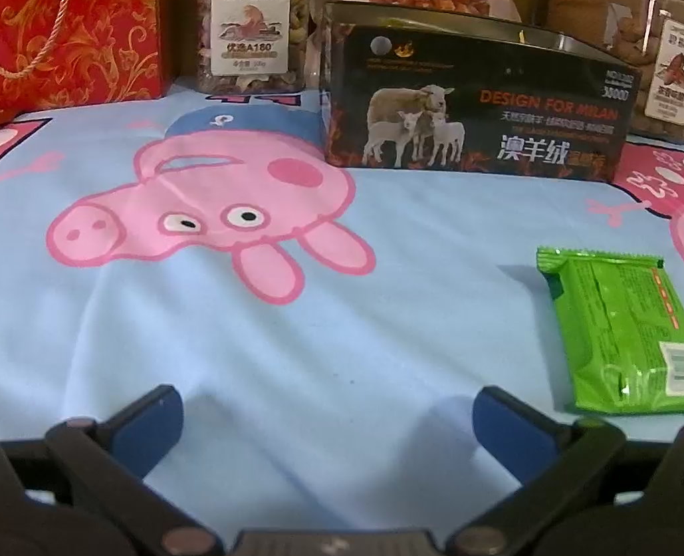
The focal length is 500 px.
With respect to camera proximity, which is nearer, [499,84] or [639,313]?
[639,313]

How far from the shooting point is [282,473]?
5.14 inches

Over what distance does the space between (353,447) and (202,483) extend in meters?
0.04

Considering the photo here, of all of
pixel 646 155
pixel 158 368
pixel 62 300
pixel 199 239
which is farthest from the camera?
pixel 646 155

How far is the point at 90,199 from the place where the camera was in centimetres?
23.2

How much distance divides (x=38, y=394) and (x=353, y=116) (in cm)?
20.3

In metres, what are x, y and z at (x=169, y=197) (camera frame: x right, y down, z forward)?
(-0.087, -0.040, 0.236)

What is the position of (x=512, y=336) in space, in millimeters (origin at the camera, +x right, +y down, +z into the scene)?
(65, 22, 180)

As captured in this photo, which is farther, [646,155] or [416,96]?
[646,155]

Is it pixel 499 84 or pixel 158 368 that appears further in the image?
pixel 499 84

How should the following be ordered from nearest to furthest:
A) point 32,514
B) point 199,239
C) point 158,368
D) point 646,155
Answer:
point 32,514 → point 158,368 → point 199,239 → point 646,155

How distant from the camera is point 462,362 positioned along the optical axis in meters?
0.17

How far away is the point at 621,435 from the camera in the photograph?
0.09 meters

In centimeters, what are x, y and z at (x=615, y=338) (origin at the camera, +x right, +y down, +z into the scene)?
(9.9, 2.2, 16.0)

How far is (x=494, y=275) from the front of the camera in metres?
0.21

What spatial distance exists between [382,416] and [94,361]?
3.88 inches

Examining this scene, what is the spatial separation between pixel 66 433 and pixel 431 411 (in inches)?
4.24

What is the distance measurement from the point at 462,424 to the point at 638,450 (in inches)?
2.81

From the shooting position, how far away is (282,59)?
1.202ft

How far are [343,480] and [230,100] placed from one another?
311 millimetres

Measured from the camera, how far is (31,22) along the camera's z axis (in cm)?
29.8

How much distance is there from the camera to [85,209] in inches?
8.85

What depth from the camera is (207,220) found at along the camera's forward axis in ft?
0.74
